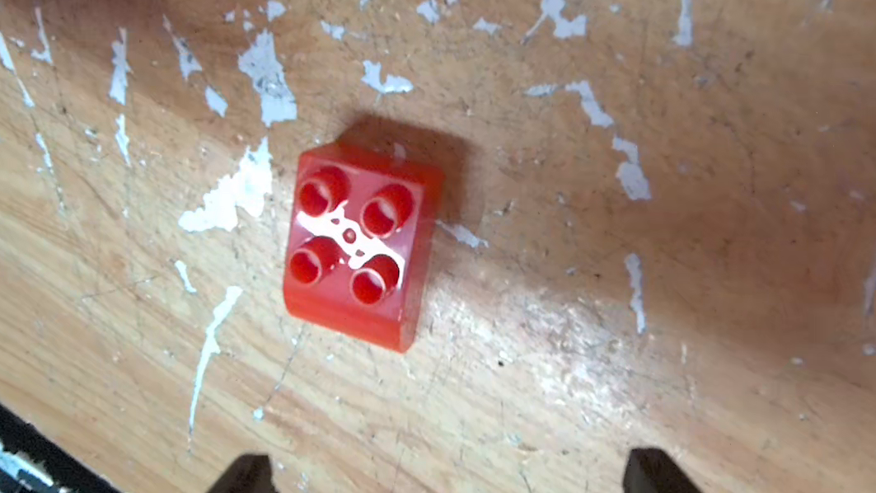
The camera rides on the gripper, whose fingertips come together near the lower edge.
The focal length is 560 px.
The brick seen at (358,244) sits 5.3 centimetres from the gripper's fingertips.
